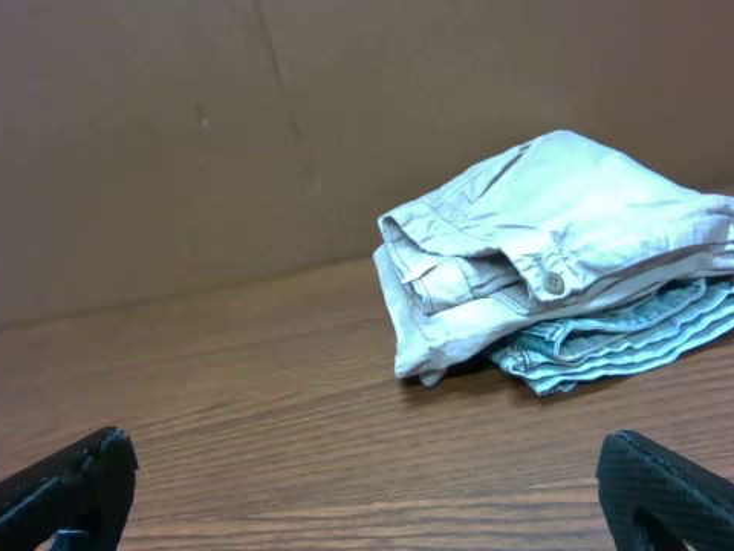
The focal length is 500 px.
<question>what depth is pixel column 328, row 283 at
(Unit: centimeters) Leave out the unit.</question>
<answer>60</answer>
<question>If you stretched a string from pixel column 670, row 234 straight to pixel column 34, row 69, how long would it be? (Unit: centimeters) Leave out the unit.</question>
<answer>64</answer>
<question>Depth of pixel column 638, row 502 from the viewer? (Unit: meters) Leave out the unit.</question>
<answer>0.08</answer>
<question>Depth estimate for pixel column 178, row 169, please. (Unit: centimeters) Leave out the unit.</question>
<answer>59</answer>
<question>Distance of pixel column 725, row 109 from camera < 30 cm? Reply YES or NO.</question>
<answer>NO</answer>
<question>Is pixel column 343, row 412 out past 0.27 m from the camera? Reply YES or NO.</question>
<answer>YES</answer>
